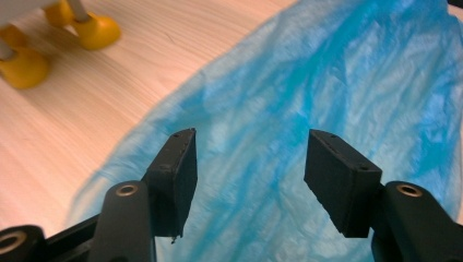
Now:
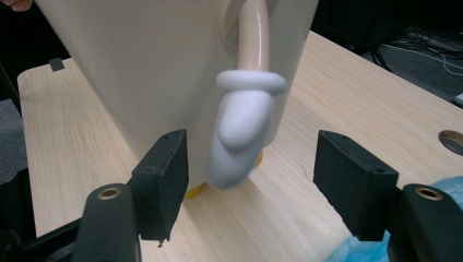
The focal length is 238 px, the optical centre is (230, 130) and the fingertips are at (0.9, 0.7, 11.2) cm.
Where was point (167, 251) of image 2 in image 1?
[5, 143]
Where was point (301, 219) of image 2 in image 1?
[166, 78]
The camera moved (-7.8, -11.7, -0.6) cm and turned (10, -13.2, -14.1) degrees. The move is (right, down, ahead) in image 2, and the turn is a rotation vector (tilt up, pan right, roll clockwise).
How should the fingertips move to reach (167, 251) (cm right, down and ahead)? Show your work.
In image 1: (5, 143)
Lens distortion: small
Corrected for the turn = (5, 143) rotated by (-10, 13.2, 14.1) degrees = (89, 138)
Shift in y = 138 - 251 = -113 px
Pixels from centre = 138 - 130 = 8 px
Depth = (focal length * move down - pixels from centre * move ahead) / shift = (238 * (-11.7) - 8 * (-0.6)) / (-113) = (-2784.6 - (-4.8)) / (-113) = -2779.8 / (-113) = 24.6 cm
Right of the camera = (x - centre x) * depth / focal length = (167 - 230) * 24.6 / 238 = -6.5 cm
Down from the camera = (y - centre y) * depth / focal length = (251 - 130) * 24.6 / 238 = 12.5 cm
From the fingertips = (right, down, depth) - fingertips = (-6.5, 12.5, 24.6) - (0.9, 0.7, 11.2) = (-7.4, 11.8, 13.4) cm
Would closing now pinch that exact spot? no
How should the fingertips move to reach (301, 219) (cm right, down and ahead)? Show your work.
In image 1: (166, 78)
Lens distortion: small
Corrected for the turn = (166, 78) rotated by (-10, 13.2, 14.1) degrees = (232, 114)
Shift in y = 114 - 219 = -105 px
Pixels from centre = 114 - 130 = -16 px
Depth = (focal length * move down - pixels from centre * move ahead) / shift = (238 * (-11.7) - (-16) * (-0.6)) / (-105) = (-2784.6 - 9.6) / (-105) = -2794.2 / (-105) = 26.6 cm
Right of the camera = (x - centre x) * depth / focal length = (301 - 230) * 26.6 / 238 = 7.9 cm
Down from the camera = (y - centre y) * depth / focal length = (219 - 130) * 26.6 / 238 = 9.9 cm
From the fingertips = (right, down, depth) - fingertips = (7.9, 9.9, 26.6) - (0.9, 0.7, 11.2) = (7.0, 9.2, 15.4) cm
Would closing now pinch that exact spot? no
